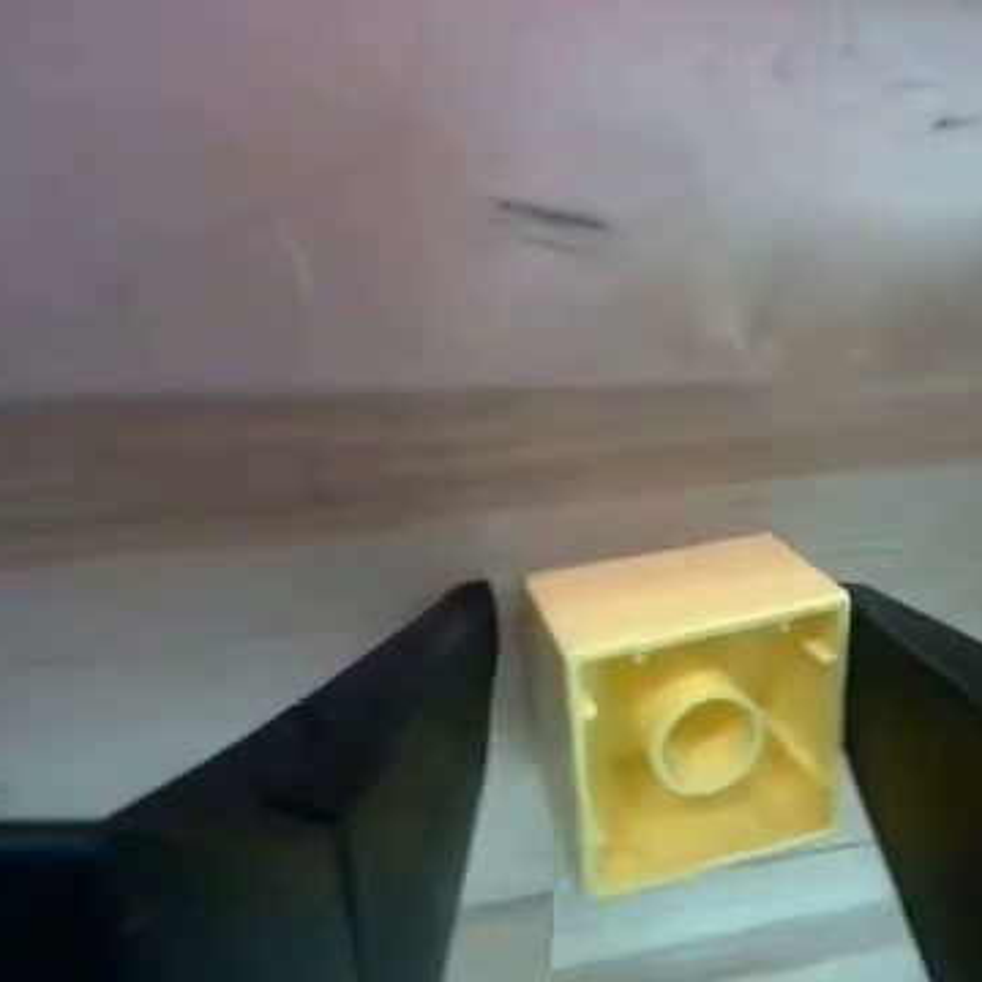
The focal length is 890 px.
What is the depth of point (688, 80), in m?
0.094
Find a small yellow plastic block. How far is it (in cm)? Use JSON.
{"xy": [691, 636], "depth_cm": 9.3}
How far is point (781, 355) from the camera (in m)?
0.107
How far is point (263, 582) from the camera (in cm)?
9.8
